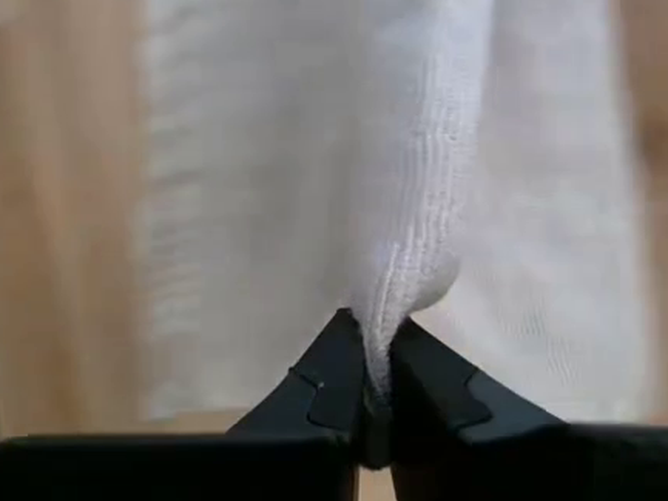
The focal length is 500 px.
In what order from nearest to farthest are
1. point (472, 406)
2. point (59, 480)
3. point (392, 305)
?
point (59, 480), point (472, 406), point (392, 305)

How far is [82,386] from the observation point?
23.3 cm

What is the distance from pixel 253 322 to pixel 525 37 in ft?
0.549

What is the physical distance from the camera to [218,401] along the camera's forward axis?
22.1cm

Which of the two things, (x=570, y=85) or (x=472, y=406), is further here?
(x=570, y=85)

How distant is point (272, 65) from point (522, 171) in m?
0.120

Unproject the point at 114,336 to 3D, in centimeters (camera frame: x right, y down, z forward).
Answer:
(-10.3, 4.1, 23.2)

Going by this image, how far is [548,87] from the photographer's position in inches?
8.09

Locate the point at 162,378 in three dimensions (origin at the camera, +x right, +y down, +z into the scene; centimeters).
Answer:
(-7.8, 5.8, 22.6)

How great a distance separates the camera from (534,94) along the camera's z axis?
0.677 ft

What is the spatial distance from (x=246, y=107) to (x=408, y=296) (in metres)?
0.164

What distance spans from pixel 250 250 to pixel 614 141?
0.514ft

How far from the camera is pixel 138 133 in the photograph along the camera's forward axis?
23.8 centimetres

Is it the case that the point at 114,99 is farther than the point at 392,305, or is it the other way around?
the point at 114,99

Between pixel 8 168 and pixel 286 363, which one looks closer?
pixel 286 363

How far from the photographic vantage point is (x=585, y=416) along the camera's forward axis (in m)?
0.194

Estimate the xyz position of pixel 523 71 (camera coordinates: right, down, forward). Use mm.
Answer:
(78, -74, 208)

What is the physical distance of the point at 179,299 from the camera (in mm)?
228

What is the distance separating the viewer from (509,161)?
0.206 metres

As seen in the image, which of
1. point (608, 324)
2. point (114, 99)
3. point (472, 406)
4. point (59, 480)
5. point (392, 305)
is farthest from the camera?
point (114, 99)

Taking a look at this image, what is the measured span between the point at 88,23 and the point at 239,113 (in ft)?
0.321

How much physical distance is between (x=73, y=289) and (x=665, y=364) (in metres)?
0.257

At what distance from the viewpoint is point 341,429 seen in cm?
5.8
